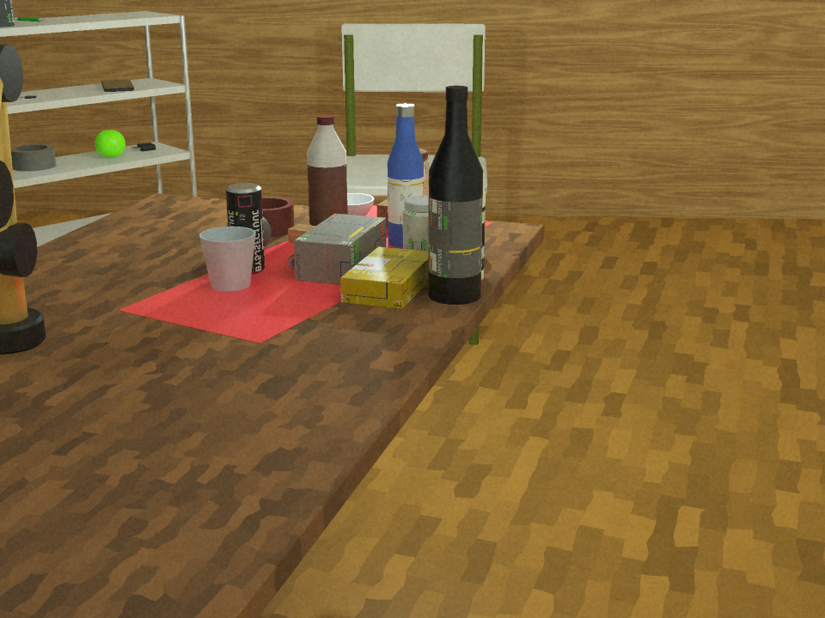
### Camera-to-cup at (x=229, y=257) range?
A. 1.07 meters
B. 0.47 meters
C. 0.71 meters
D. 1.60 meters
D. 1.60 meters

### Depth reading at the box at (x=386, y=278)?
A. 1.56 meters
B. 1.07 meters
A. 1.56 meters

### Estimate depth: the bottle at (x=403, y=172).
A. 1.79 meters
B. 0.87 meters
A. 1.79 meters

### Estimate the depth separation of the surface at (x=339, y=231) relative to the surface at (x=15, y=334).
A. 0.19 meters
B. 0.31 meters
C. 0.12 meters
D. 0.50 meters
B. 0.31 meters

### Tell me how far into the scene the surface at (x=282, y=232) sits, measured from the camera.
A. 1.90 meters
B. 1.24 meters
A. 1.90 meters

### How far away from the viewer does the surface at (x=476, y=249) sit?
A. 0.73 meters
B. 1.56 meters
B. 1.56 meters

